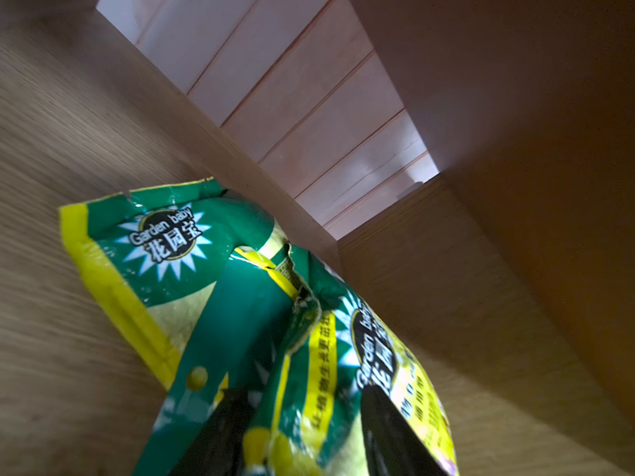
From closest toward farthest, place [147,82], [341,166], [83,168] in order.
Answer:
1. [83,168]
2. [147,82]
3. [341,166]

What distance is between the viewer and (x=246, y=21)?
300mm

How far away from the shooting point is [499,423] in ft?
0.559

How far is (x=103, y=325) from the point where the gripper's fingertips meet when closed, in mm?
80

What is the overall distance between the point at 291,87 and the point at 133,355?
324 millimetres

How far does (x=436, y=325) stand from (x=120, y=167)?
243mm

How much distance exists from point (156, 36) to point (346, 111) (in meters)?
0.240

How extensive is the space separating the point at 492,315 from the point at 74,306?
246 millimetres

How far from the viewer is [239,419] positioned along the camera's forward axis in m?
0.076

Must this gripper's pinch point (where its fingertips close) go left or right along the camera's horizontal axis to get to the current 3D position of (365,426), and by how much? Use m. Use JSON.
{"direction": "right", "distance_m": 0.020}

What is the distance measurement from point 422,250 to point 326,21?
0.836ft

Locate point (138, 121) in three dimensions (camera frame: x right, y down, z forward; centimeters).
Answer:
(-11.3, -6.9, 16.4)

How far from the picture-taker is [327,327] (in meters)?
0.104

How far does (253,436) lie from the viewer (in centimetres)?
7.3

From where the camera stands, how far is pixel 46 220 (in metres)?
0.098

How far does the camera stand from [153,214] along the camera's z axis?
108 mm

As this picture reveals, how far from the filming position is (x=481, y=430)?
0.174m

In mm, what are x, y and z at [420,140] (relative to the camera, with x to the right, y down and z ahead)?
(138, -123, 370)

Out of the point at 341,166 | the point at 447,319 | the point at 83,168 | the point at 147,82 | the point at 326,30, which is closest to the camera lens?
the point at 83,168

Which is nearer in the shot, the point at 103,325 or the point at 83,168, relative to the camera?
the point at 103,325

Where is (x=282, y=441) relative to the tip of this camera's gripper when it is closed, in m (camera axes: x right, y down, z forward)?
(-0.005, 0.000, -0.023)

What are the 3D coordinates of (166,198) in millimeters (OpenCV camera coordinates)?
(-69, -17, 118)

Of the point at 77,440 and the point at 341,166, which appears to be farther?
the point at 341,166

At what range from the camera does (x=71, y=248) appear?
85mm

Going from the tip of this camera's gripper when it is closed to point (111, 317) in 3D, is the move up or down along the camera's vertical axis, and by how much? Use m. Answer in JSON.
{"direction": "up", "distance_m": 0.027}

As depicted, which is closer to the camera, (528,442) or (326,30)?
(528,442)

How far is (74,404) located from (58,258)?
4.9 centimetres
